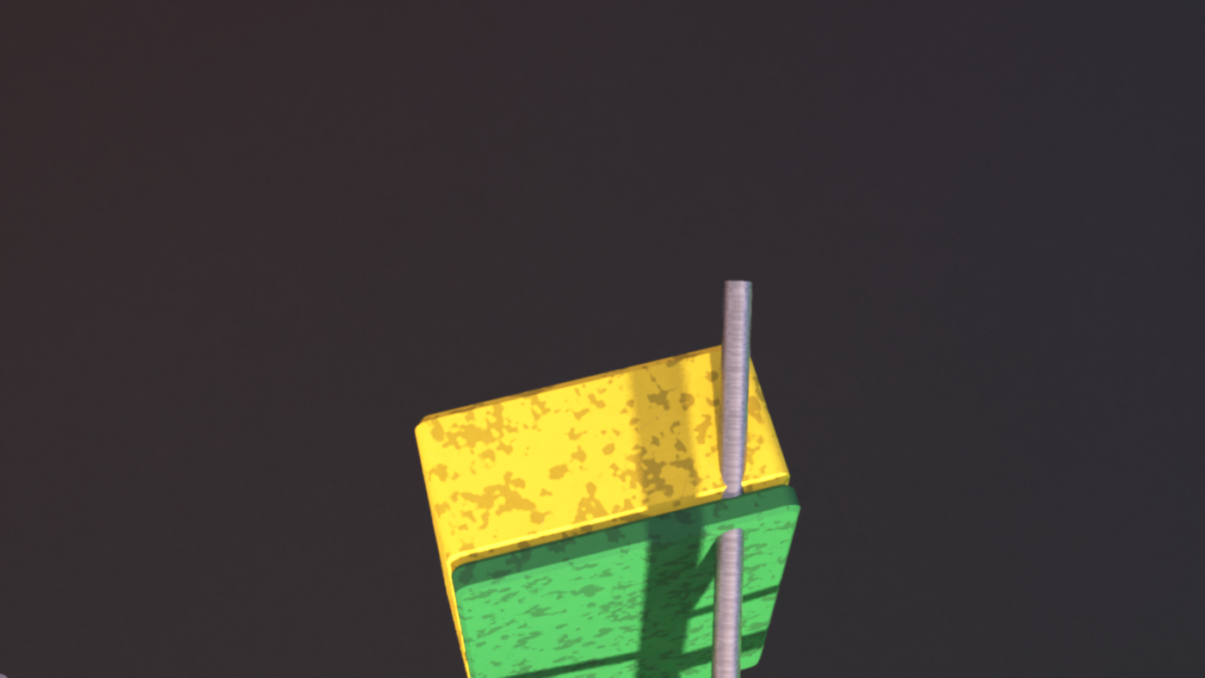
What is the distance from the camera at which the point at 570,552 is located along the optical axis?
0.387 m

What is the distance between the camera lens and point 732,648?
1.284 feet

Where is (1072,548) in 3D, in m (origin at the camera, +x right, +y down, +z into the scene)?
(0.382, 0.170, 1.607)

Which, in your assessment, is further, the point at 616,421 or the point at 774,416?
the point at 774,416

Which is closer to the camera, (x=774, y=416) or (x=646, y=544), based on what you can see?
(x=646, y=544)

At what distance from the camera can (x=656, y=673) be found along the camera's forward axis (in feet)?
1.543

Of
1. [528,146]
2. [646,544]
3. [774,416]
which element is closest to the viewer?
[646,544]

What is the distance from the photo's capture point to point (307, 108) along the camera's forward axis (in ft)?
5.850

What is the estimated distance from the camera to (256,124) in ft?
5.823

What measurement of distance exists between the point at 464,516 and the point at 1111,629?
128.0cm

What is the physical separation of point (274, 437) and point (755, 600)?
4.068 feet

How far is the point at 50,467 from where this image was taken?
64.03 inches

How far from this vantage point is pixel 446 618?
157.4 centimetres

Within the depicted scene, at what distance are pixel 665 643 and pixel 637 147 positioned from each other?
1.341 metres

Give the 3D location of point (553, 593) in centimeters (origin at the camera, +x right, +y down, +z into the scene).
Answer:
(-1.0, 5.1, 39.8)

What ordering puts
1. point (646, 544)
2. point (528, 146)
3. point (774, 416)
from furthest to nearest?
point (528, 146) > point (774, 416) > point (646, 544)

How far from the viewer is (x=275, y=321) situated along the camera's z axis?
1.688 meters

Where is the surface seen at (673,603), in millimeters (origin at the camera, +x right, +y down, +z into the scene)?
(15, 57, 425)

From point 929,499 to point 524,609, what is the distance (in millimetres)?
1257

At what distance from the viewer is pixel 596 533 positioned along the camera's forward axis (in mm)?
389

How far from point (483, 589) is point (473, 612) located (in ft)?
0.040

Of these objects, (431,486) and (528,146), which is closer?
(431,486)

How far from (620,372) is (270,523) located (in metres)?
1.241
